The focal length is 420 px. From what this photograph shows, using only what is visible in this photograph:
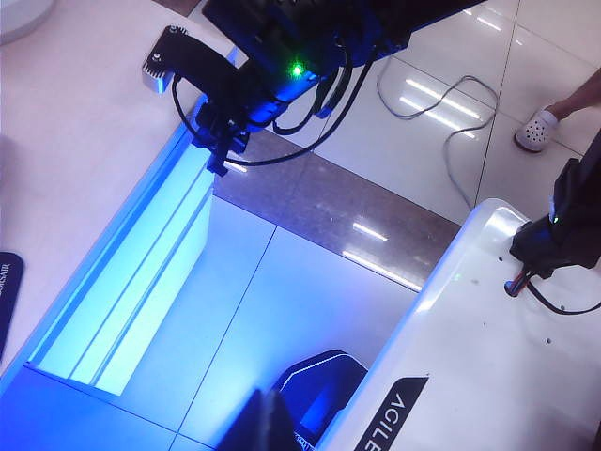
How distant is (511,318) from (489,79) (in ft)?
5.270

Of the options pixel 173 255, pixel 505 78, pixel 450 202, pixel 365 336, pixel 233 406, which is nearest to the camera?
pixel 173 255

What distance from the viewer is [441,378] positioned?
1.445 ft

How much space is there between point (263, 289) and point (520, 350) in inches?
32.64

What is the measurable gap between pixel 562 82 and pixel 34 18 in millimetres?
2126

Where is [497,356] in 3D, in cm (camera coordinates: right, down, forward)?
(20.6, 14.2, 46.8)

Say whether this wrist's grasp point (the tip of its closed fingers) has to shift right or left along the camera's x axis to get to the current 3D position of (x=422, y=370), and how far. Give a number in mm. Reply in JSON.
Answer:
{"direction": "right", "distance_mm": 125}

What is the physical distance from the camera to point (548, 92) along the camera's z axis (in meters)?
1.888

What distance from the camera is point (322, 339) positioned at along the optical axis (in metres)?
1.210

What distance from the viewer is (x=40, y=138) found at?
1.414 feet

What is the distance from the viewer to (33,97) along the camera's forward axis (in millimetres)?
446

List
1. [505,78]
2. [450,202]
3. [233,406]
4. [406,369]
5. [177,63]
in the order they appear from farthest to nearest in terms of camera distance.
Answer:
[505,78] → [450,202] → [233,406] → [406,369] → [177,63]

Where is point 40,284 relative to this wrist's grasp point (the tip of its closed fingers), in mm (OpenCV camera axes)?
(-228, 13, 285)

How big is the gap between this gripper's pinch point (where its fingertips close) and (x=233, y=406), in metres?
1.092

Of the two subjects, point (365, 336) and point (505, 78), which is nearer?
point (365, 336)

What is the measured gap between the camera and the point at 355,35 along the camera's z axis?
1.020ft

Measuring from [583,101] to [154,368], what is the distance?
1756 mm

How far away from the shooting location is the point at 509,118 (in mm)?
1752

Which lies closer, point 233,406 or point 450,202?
point 233,406

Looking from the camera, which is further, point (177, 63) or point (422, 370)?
point (422, 370)

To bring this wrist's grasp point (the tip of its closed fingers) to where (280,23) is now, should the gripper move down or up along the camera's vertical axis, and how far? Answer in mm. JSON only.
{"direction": "up", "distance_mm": 195}

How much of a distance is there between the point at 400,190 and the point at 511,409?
1.077m

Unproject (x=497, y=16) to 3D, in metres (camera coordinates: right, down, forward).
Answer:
(0.886, -0.989, 2.014)

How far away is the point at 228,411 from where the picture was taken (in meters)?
1.081

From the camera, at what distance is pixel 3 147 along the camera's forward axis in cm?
41.7

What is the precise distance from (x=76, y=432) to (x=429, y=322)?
0.924m

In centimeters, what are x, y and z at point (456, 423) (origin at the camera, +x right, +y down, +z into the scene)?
(14.7, 19.5, 42.6)
